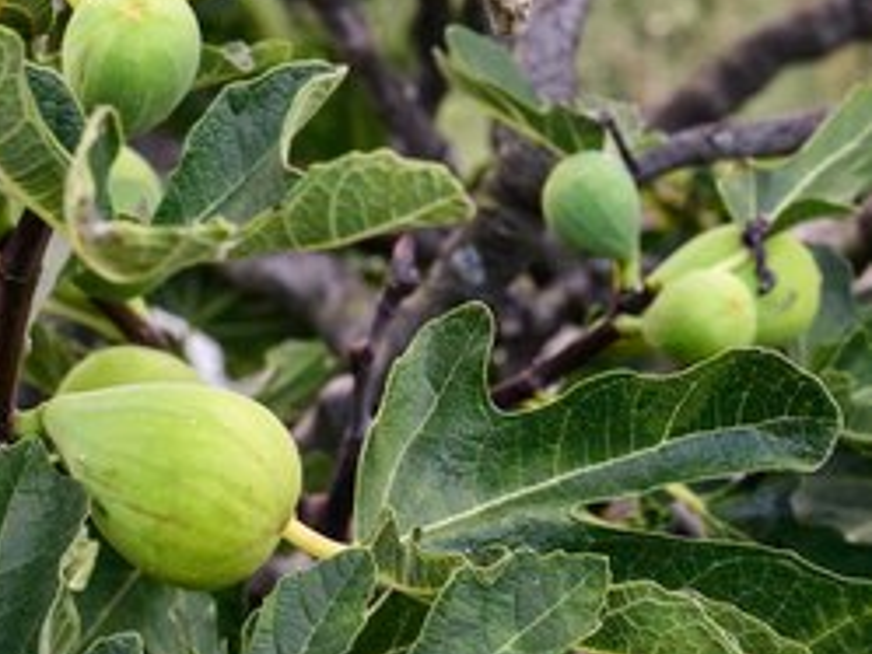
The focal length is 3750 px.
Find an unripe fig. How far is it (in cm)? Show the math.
Pixel: (180, 477)
Endpoints: (43, 407), (285, 526)
Size in the image = √((285 - 43)² + (526 - 407)²) = 270 px
True size ≈ 5.1 cm
Distance from the camera = focal length · true size / size in the image = 3750 · 5.1 / 270 = 70.8 cm
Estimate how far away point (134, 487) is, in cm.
70.8
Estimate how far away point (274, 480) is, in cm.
71.0
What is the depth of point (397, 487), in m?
0.790
